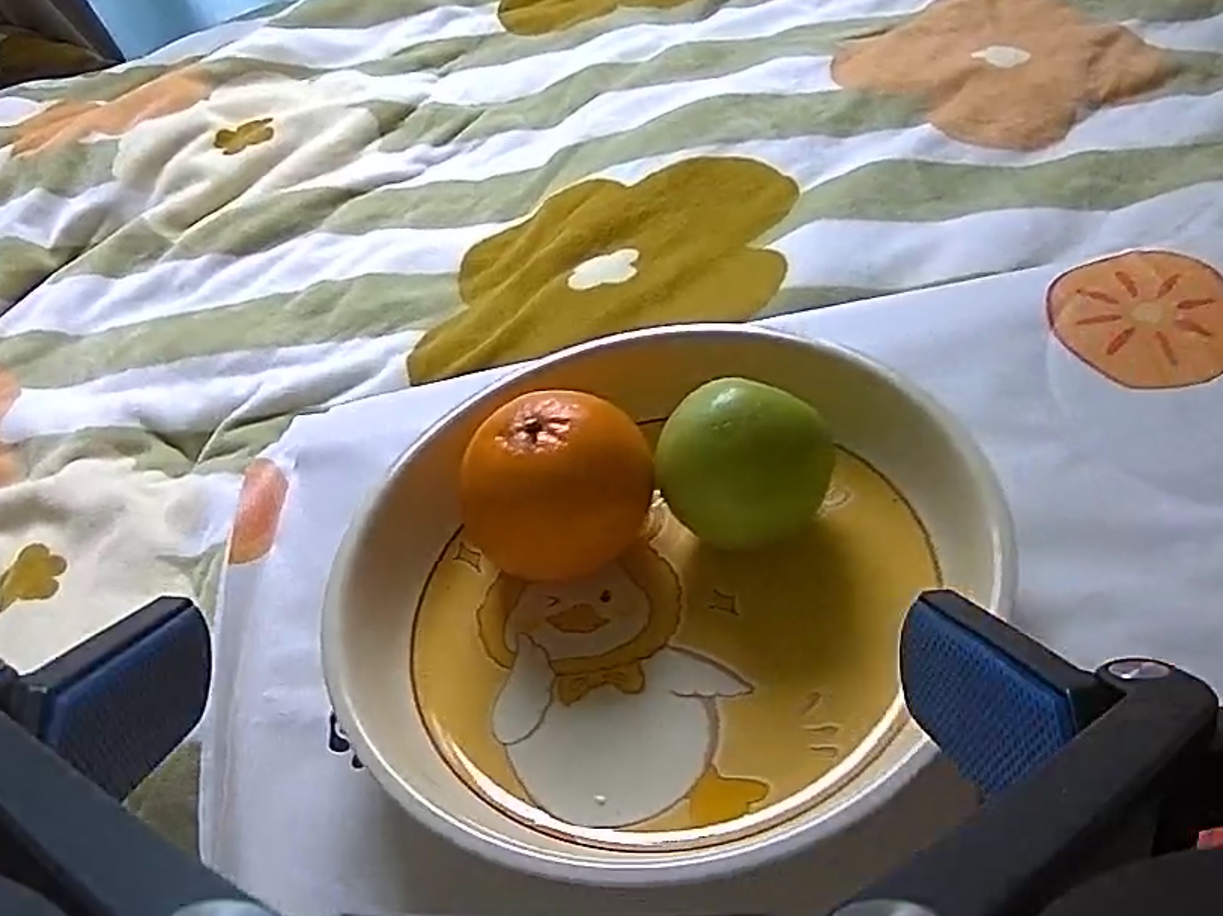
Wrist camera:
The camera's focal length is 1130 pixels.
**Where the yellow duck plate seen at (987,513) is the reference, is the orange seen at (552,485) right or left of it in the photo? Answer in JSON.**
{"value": "left"}

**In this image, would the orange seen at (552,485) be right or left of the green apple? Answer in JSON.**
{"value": "left"}

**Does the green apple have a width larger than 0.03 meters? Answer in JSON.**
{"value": true}

